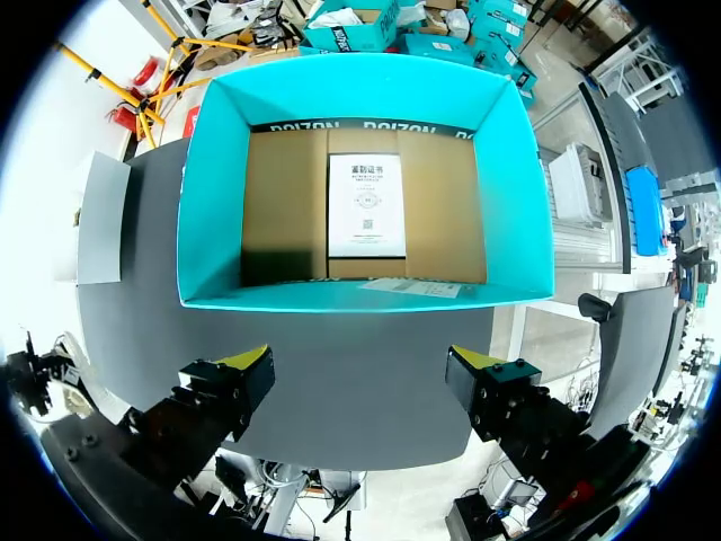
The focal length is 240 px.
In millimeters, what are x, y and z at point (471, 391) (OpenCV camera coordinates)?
(47, 53, 84)

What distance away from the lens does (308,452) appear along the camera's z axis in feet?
1.153

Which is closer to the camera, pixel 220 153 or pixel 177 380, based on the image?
pixel 220 153

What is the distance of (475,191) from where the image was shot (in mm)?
347

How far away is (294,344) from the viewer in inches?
13.71

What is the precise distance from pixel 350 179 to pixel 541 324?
906 millimetres

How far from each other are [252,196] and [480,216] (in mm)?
370

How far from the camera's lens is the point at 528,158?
0.211 metres

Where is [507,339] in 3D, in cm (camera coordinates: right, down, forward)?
(55.4, 27.6, 75.9)

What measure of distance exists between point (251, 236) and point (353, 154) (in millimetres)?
204

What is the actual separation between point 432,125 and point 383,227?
188mm

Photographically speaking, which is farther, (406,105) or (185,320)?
(185,320)

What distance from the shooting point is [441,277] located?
348 millimetres

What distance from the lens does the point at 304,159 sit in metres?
0.344

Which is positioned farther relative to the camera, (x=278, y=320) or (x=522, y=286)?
(x=278, y=320)

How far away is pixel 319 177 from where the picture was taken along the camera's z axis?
34.6cm

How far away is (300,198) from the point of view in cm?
34.5
